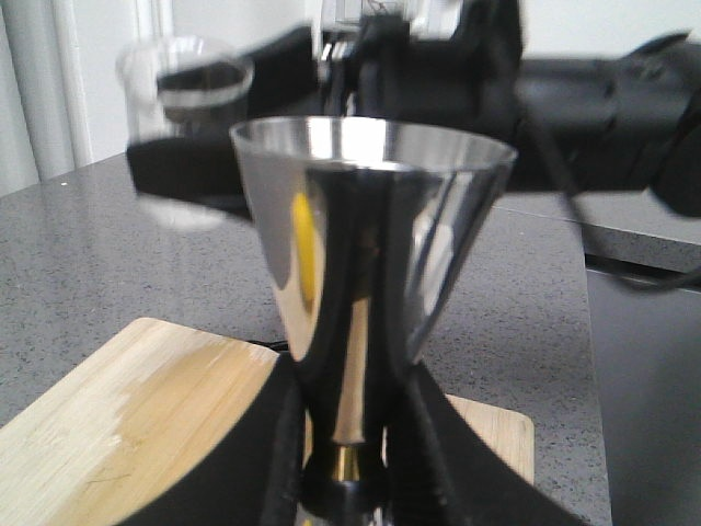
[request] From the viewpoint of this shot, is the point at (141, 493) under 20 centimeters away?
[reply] No.
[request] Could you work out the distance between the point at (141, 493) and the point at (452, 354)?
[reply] 23.0 centimeters.
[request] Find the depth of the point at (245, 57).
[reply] 22.7 centimeters.
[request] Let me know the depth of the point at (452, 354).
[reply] 40.5 centimeters.
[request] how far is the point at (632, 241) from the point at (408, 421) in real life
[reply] 64.9 centimeters.
